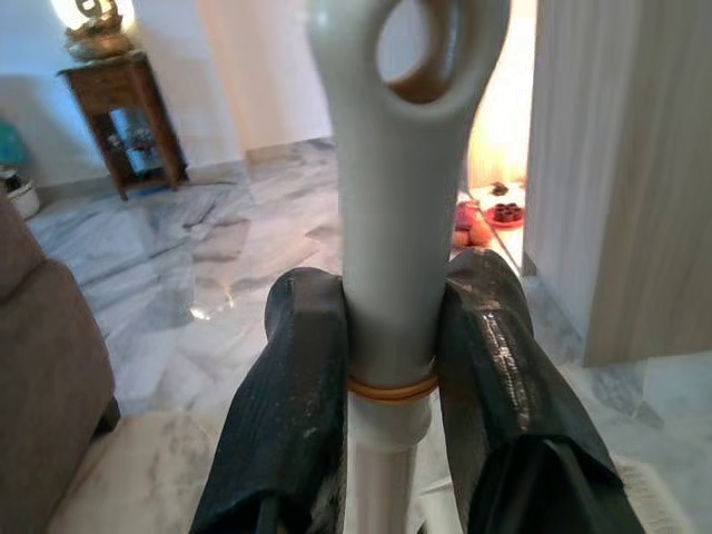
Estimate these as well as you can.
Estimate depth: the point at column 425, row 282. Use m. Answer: 0.081 meters
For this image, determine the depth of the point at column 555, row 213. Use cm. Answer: 104.6 centimeters
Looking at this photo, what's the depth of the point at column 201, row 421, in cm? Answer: 107.2 centimeters
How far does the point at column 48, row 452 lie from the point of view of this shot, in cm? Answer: 85.1 centimeters
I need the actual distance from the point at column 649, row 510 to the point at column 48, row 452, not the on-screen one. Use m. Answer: 1.077 meters
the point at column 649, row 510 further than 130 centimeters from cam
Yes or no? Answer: No
